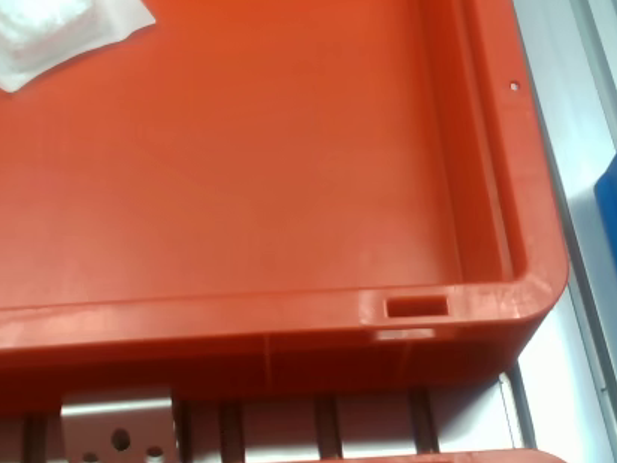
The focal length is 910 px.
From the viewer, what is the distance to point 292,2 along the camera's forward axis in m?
0.475

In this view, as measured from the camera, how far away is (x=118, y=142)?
0.435 metres

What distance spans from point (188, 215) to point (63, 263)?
59 millimetres

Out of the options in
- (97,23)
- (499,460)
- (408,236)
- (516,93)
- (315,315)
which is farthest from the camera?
(97,23)

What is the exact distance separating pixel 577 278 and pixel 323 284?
0.375ft

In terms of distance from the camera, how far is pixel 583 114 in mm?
450

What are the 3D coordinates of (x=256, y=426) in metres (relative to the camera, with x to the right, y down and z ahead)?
(-0.021, 0.080, 0.377)

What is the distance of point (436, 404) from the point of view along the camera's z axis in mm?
383

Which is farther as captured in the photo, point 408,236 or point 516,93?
point 408,236

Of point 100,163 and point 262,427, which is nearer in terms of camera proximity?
point 262,427

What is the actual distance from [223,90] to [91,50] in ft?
0.230

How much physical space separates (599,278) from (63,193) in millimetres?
247

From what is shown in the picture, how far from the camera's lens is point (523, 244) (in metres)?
0.330

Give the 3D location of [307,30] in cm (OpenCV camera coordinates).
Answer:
(-0.1, -10.4, 46.7)

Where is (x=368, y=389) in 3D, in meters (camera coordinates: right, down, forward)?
(0.025, 0.065, 0.377)

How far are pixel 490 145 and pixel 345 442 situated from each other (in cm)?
13.4

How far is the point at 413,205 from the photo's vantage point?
424 millimetres

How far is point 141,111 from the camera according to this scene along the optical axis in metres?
0.443

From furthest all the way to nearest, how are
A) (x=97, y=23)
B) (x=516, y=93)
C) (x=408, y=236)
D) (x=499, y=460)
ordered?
(x=97, y=23) > (x=408, y=236) > (x=516, y=93) > (x=499, y=460)

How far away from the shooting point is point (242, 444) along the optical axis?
37.5cm

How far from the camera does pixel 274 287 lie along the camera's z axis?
404mm

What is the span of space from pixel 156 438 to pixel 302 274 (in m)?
0.101

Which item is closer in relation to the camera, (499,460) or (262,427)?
(499,460)
